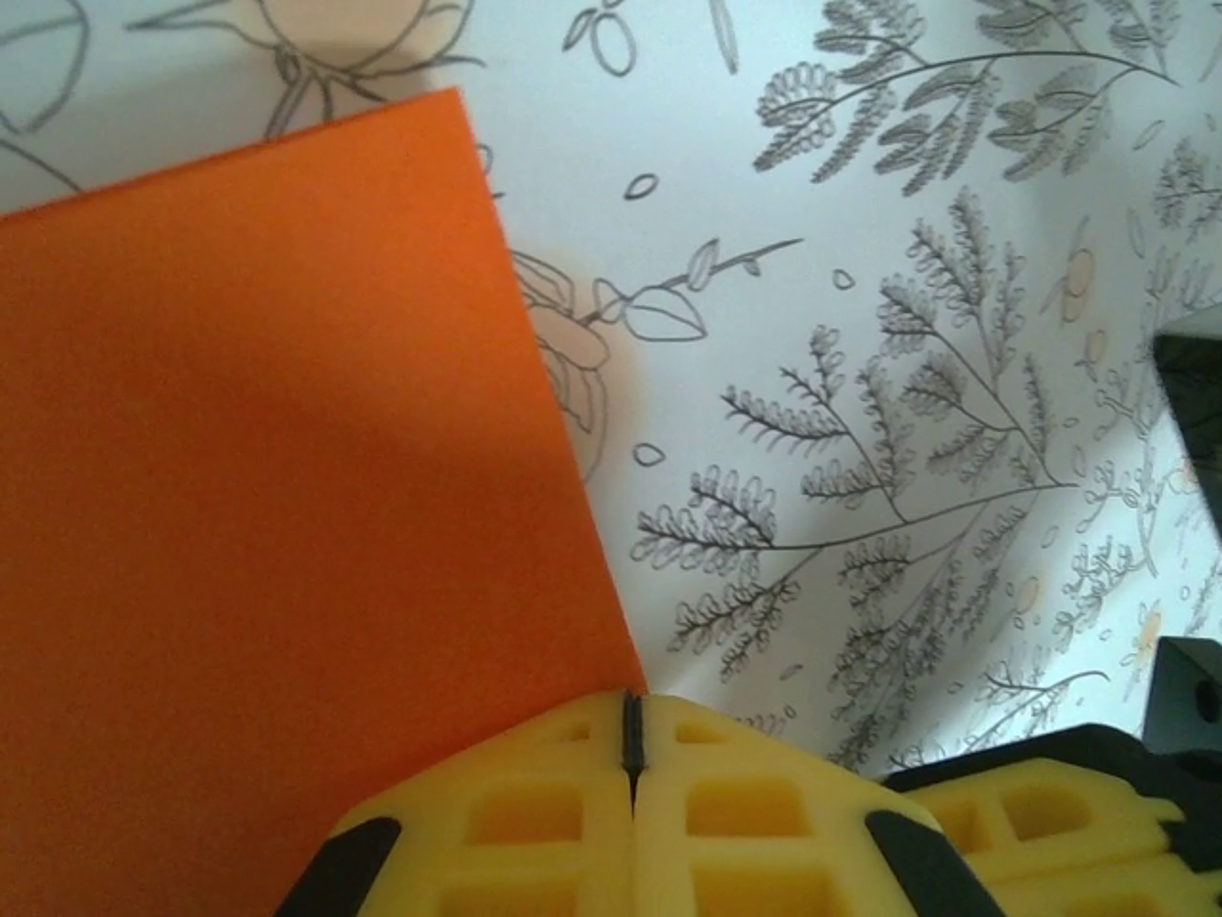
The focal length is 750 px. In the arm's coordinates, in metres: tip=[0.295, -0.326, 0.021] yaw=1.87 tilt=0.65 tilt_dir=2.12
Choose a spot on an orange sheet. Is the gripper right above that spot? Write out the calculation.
Orange sheet: pixel (302, 558)
Where the gripper would land: (621, 723)
Gap right in the image ≈ -0.036 m
Gap up in the image ≈ 0.033 m
Image right, in the arm's axes = (cos(yaw), sin(yaw)) = (cos(1.87), sin(1.87)) = (-0.295, 0.956)
Image up, in the arm's axes = (-sin(yaw), cos(yaw)) = (-0.956, -0.295)
Move = gap right * image right + gap up * image up = -0.036 * (-0.295, 0.956) + 0.033 * (-0.956, -0.295) = (-0.021, -0.044) m
New position = tip + move = (0.295, -0.326) + (-0.021, -0.044) = (0.274, -0.370) m
Distance to move = sqrt((-0.021)^2 + (-0.044)^2) = 0.049 m
Lined up (within 0.02 m)? 0.049 >= 0.02, so no
